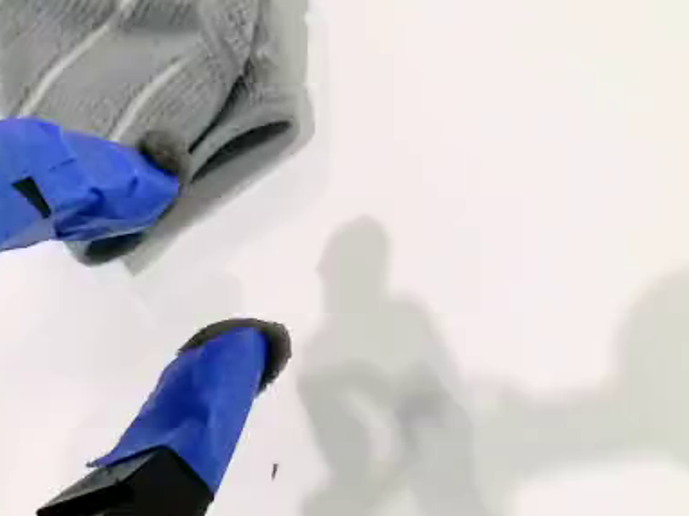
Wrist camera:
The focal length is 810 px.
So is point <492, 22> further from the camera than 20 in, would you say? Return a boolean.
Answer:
false
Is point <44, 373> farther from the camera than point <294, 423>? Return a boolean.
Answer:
true
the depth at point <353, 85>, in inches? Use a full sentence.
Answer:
The estimated depth of point <353, 85> from the camera is 8.2 in.
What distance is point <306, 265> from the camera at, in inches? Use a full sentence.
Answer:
The distance from the camera to point <306, 265> is 8.3 in.
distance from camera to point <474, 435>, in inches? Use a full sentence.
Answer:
The depth at point <474, 435> is 7.7 in.
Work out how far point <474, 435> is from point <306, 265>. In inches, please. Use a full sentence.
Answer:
Going straight from point <474, 435> to point <306, 265> covers 2.4 in.
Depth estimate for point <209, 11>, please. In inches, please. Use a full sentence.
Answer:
By my estimate, point <209, 11> is 7.5 in from the camera.
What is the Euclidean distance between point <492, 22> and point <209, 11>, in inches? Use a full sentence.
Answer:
The segment joining point <492, 22> and point <209, 11> has a length of 2.6 in.
